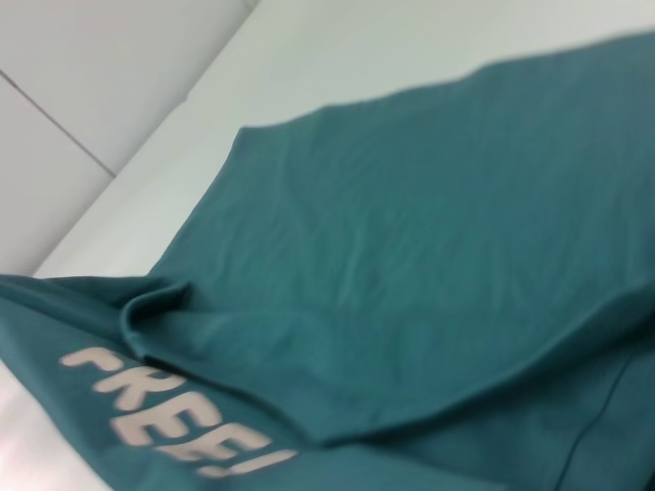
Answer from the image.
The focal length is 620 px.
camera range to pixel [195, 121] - 89.0 centimeters
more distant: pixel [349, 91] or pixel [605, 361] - pixel [349, 91]
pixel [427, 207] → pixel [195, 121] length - 55.0 centimeters
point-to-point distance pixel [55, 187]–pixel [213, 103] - 26.5 centimeters
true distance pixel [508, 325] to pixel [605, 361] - 5.2 centimeters
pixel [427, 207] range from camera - 43.0 centimeters
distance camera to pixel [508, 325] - 32.7 centimeters
